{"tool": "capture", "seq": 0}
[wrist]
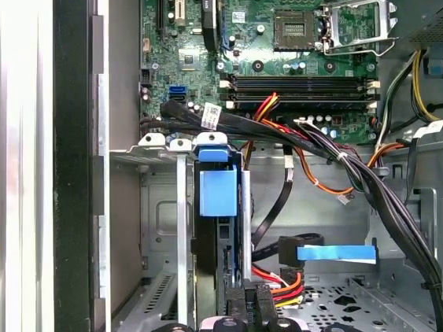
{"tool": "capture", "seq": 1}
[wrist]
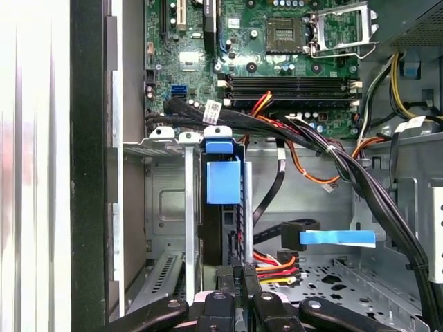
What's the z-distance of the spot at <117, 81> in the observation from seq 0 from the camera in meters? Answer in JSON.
{"result_m": 0.250}
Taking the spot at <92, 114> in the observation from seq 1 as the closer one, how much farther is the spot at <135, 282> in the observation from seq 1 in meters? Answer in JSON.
{"result_m": 0.097}
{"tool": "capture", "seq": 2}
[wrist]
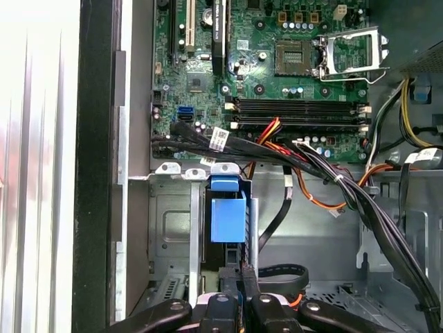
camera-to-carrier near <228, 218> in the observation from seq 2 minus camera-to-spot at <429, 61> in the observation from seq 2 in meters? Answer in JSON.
{"result_m": -0.091}
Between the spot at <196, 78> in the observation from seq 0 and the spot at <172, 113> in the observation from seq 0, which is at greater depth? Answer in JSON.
{"result": "spot at <196, 78> in the observation from seq 0"}
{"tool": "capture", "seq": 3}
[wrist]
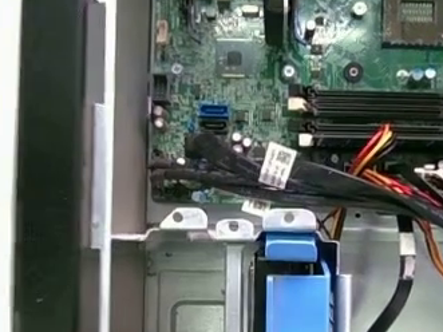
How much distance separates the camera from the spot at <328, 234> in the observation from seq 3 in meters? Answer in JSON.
{"result_m": 0.260}
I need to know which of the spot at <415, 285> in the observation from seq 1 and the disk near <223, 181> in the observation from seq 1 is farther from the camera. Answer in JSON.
{"result": "spot at <415, 285> in the observation from seq 1"}
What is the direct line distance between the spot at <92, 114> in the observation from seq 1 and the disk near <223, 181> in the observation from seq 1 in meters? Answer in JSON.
{"result_m": 0.083}
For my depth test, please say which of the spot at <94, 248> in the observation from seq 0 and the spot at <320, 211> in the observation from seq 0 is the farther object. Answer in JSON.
{"result": "spot at <320, 211> in the observation from seq 0"}
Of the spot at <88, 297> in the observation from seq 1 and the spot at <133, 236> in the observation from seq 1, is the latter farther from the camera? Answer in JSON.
{"result": true}
